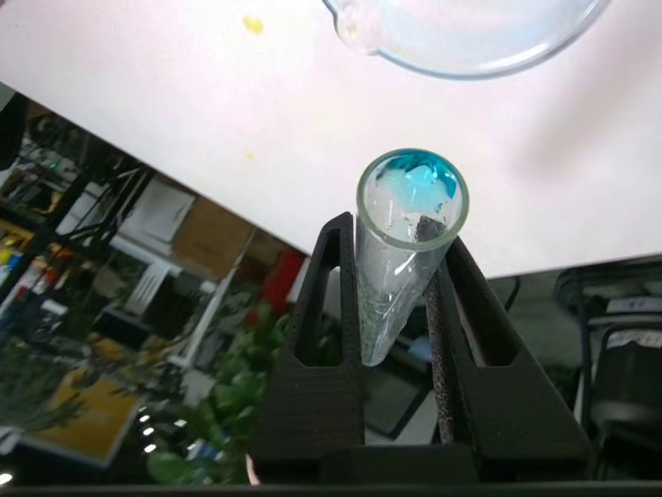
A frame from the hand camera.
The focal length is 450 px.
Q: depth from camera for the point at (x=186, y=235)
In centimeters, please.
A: 240.4 centimeters.
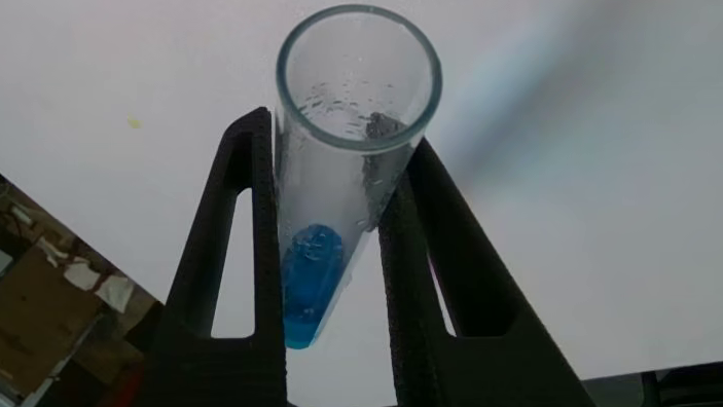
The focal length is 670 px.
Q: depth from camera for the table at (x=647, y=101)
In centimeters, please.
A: 20.2 centimeters.
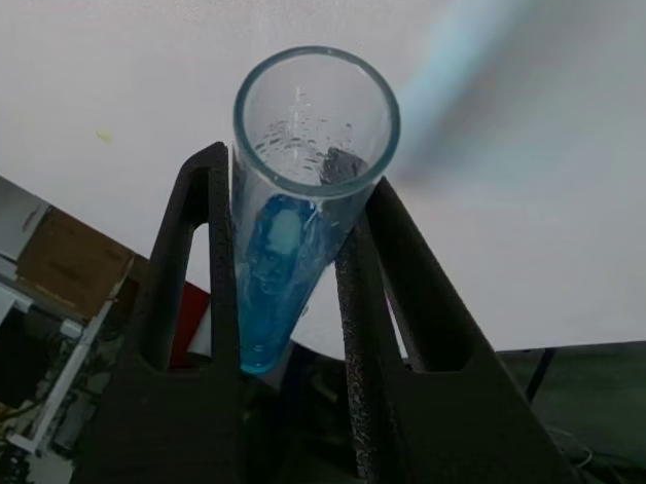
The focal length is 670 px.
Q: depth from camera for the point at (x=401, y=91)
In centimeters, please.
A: 20.2 centimeters.
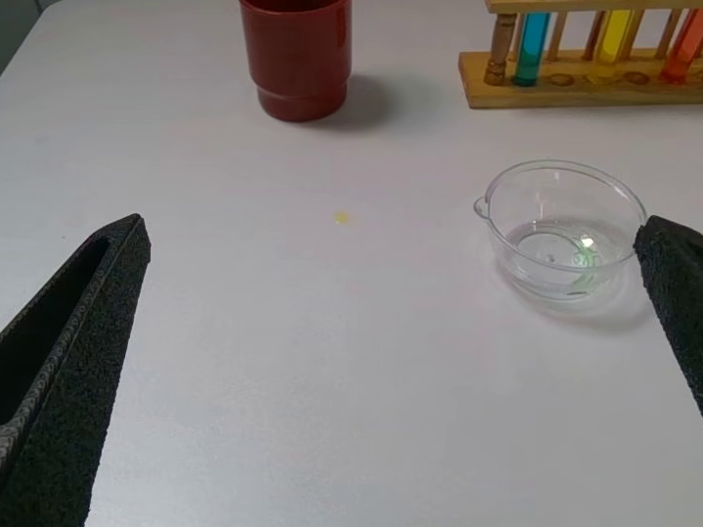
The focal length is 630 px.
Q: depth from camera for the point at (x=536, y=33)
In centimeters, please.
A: 44.6 centimeters.
